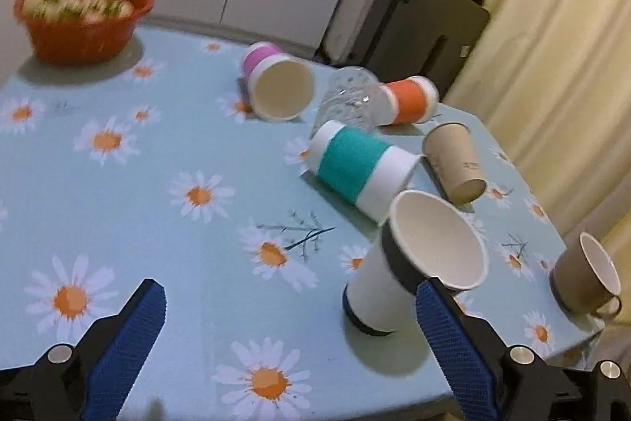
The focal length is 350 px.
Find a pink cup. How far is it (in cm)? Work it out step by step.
Pixel: (280, 80)
Edge pixels: (247, 88), (311, 71)
Apparent size = √((311 - 247)² + (88 - 71)²) = 66 px
Actual size ≈ 7.2 cm
Distance = focal length × actual size / apparent size = 350 × 7.2 / 66 = 38.2 cm
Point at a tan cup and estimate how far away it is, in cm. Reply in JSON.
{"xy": [450, 154], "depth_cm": 39.4}
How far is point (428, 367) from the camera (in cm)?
23.2
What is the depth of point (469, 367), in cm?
7.3
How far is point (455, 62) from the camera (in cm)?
123.7
